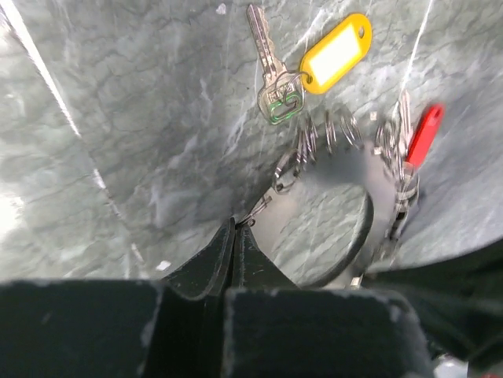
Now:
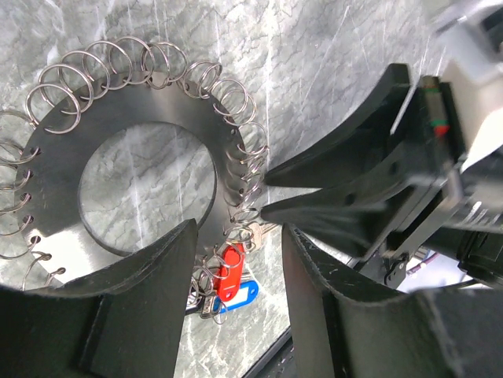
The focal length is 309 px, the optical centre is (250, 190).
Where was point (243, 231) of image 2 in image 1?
hidden
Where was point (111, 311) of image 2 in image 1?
on the gripper
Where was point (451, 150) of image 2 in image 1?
out of view
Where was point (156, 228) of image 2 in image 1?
hidden
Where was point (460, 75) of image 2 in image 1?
out of view
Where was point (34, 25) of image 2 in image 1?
[185, 116]
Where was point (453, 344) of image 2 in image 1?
on the gripper
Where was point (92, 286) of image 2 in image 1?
on the gripper
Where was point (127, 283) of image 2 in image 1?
on the gripper
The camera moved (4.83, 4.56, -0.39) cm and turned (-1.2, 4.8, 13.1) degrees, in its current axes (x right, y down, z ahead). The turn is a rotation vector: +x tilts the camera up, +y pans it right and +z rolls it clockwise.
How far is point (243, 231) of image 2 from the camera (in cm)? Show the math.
In image 1: hidden, so can't triangulate
Depth by eye ≈ 24.8 cm
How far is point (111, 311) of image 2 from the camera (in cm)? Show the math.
In image 1: it moves with the camera, so can't triangulate
Depth by eye ≈ 6.0 cm
